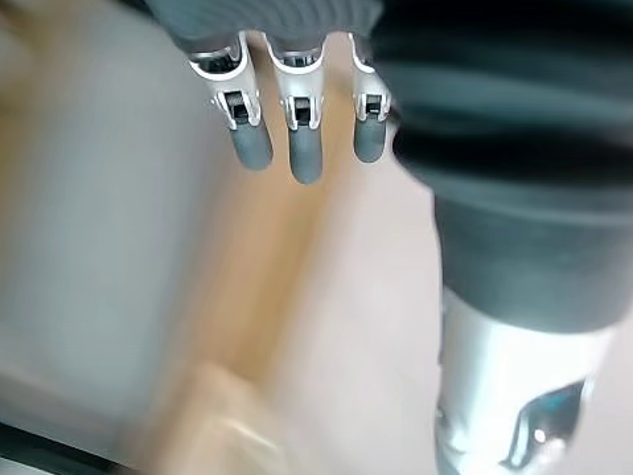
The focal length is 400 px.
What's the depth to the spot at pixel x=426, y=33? about 4.8 cm
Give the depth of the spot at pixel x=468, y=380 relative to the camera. about 7.4 cm
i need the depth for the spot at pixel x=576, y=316 about 5.8 cm
